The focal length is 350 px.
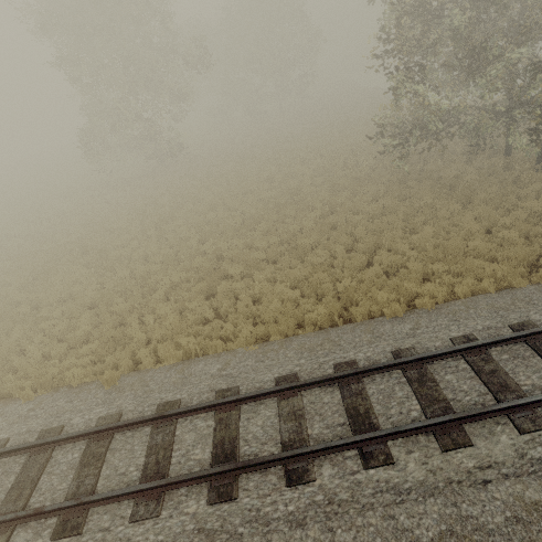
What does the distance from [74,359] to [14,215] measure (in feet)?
69.9

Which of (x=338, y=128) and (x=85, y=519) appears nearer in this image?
(x=85, y=519)

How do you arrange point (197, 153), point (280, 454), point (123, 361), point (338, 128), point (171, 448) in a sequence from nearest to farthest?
point (280, 454) → point (171, 448) → point (123, 361) → point (338, 128) → point (197, 153)

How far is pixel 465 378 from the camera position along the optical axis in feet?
22.9

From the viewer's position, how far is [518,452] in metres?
5.58

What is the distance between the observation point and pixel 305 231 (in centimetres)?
1540

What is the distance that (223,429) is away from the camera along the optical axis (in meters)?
7.25

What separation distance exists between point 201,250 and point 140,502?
421 inches

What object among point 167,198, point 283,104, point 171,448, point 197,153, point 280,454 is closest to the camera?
point 280,454

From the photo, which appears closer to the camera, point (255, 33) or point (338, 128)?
point (338, 128)

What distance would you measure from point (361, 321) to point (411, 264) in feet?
10.2

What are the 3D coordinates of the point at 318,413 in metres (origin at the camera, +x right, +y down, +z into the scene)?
(0.99, 2.92, 7.11)

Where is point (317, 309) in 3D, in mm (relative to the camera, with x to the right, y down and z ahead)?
(1435, 1175, 10600)

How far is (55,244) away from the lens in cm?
2044

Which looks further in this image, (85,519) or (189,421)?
(189,421)

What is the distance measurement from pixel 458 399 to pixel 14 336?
14.2m

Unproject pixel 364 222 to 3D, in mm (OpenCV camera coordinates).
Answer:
(3927, -2006, 14469)

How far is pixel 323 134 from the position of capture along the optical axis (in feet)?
100

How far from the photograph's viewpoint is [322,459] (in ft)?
20.6

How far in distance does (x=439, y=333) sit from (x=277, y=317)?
488 cm

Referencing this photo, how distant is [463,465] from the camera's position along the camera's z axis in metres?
5.62

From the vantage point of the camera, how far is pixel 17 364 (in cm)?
1163
